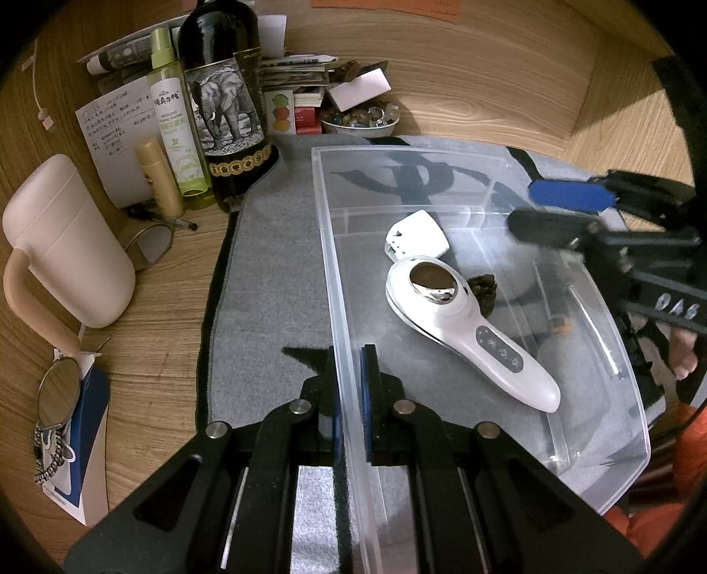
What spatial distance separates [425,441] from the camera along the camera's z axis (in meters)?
0.063

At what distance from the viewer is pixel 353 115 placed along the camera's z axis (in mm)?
289

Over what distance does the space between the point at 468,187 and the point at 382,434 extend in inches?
8.42

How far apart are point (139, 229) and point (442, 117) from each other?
1.562 feet

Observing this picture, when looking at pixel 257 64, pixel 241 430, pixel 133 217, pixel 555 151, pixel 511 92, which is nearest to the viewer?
pixel 241 430

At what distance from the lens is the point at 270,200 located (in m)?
0.241

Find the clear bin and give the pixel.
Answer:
(570, 446)

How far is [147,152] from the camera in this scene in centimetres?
18.7

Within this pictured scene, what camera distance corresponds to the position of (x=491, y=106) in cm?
35.0

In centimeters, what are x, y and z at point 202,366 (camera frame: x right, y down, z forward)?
(-10.8, 5.7, 16.4)

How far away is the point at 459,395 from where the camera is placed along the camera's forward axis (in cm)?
15.5

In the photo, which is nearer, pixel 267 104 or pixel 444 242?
pixel 444 242

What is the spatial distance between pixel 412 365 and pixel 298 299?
92mm

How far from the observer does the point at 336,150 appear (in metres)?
0.171

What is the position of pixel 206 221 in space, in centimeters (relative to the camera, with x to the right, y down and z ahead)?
(-15.8, -6.8, 25.3)

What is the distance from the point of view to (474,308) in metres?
0.155

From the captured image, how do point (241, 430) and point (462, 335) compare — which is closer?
point (241, 430)

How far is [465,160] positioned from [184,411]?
0.284 m
